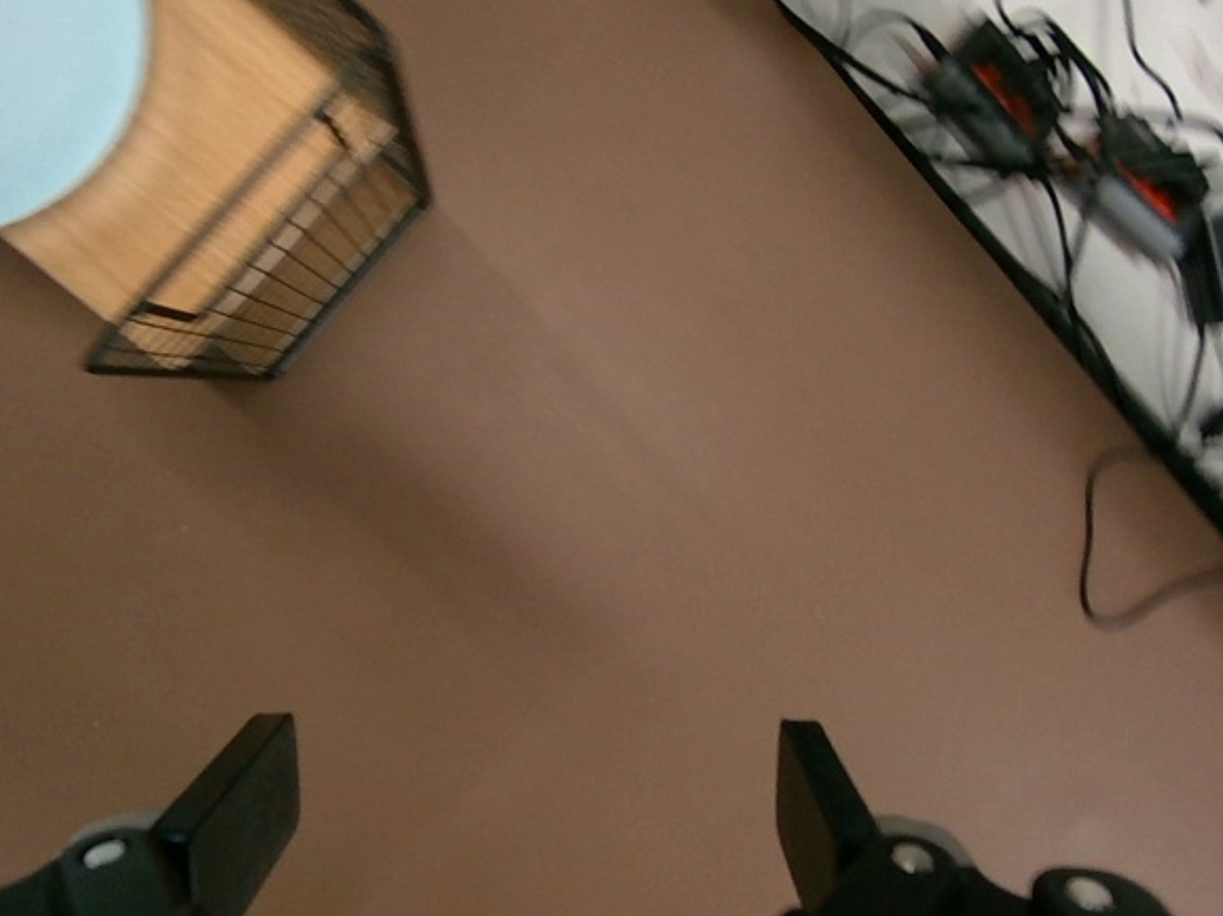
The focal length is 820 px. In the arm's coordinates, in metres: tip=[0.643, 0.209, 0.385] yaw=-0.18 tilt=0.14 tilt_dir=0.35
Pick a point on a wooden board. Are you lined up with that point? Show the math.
Wooden board: at (235, 79)
Where the gripper would land: (507, 507)
Gap right in the image: about -0.119 m
Gap up in the image: about 0.214 m
Image right, in the arm's axes = (cos(yaw), sin(yaw)) = (cos(-0.18), sin(-0.18)) = (0.984, -0.179)
Image up, in the arm's axes = (-sin(yaw), cos(yaw)) = (0.179, 0.984)
Move = gap right * image right + gap up * image up = -0.119 * (0.984, -0.179) + 0.214 * (0.179, 0.984) = (-0.079, 0.232) m
New position = tip + move = (0.643, 0.209) + (-0.079, 0.232) = (0.564, 0.441) m
Length of the move = sqrt((-0.079)^2 + 0.232^2) = 0.245 m
Lined up (within 0.02 m)? 0.245 >= 0.02, so no
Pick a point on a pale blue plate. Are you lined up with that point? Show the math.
Pale blue plate: at (32, 17)
Where the gripper would land: (507, 507)
Gap right in the image: about -0.199 m
Gap up in the image: about 0.234 m
Image right, in the arm's axes = (cos(yaw), sin(yaw)) = (cos(-0.18), sin(-0.18)) = (0.984, -0.179)
Image up, in the arm's axes = (-sin(yaw), cos(yaw)) = (0.179, 0.984)
Move = gap right * image right + gap up * image up = -0.199 * (0.984, -0.179) + 0.234 * (0.179, 0.984) = (-0.154, 0.266) m
New position = tip + move = (0.643, 0.209) + (-0.154, 0.266) = (0.489, 0.475) m
Length of the move = sqrt((-0.154)^2 + 0.266^2) = 0.307 m
Lined up (within 0.02 m)? 0.307 >= 0.02, so no
